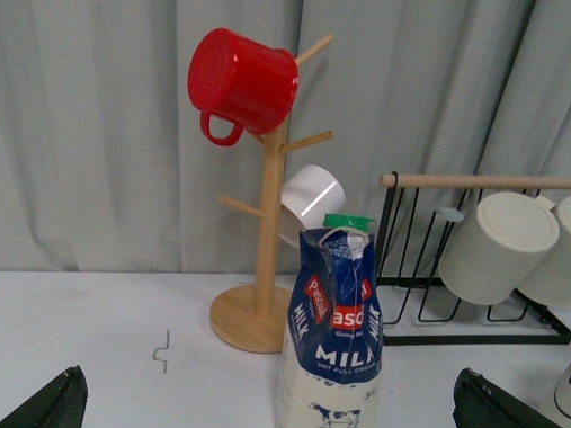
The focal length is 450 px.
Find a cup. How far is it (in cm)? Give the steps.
Location: (241, 79)
Opposite edges: (188, 74), (289, 111)
Apparent span = √((289 - 188)² + (111 - 74)²) = 108 px
True span ≈ 9.1 cm
Depth = focal length × true span / apparent span = 450 × 9.1 / 108 = 37.9 cm
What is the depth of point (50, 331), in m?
0.522
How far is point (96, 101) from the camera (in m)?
0.476
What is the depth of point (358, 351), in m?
0.292
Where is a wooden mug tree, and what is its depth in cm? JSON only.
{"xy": [249, 312], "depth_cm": 53.5}
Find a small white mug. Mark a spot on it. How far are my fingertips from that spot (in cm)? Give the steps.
Where the fingertips would meet: at (260, 371), depth ≈ 10.2 cm
Small white mug: at (507, 237), depth ≈ 41.4 cm
Ahead = object depth - fingertip depth = 41.4 - 10.2 = 31.2 cm
Right of the fingertips ≈ 25.7 cm
Down from the fingertips ≈ -5.8 cm
Total distance = √(ahead² + right² + down²) = √(31.2² + 25.7² + (-5.8)²) = 40.8 cm
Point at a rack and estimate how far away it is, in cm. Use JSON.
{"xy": [540, 314], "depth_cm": 54.8}
